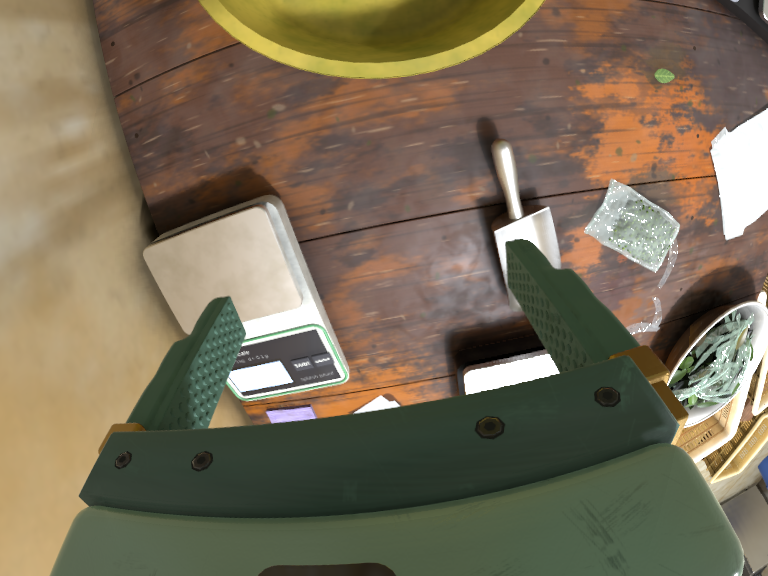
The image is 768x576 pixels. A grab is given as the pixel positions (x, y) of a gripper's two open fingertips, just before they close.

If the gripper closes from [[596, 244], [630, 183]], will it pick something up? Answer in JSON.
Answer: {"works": false, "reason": "slips"}

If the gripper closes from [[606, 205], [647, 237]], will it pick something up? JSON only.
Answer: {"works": false, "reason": "finger_hits_object"}

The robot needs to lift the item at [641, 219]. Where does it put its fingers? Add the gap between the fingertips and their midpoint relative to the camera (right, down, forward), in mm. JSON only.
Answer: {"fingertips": [[623, 259], [655, 199]], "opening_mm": 90, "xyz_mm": [329, -75, 424]}

